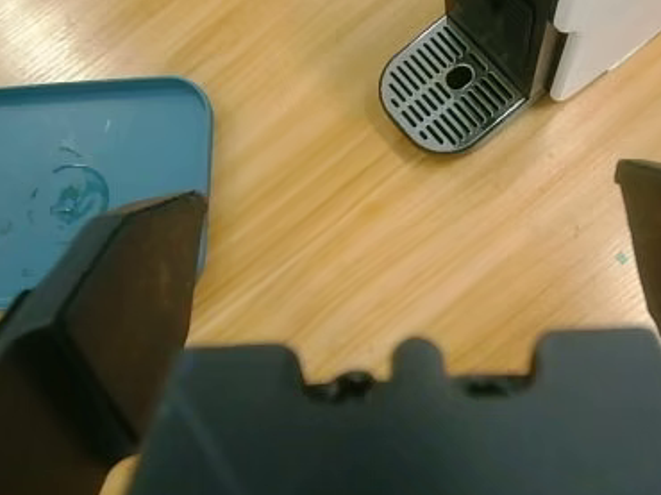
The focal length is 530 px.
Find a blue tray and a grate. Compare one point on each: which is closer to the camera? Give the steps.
Blue tray: at (18, 165), depth ≈ 40.4 cm
Grate: at (447, 97), depth ≈ 35.2 cm
Compare the depths: 35.2 < 40.4
Answer: grate
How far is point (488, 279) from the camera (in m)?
0.351
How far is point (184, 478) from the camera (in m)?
0.047
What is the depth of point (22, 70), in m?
0.423
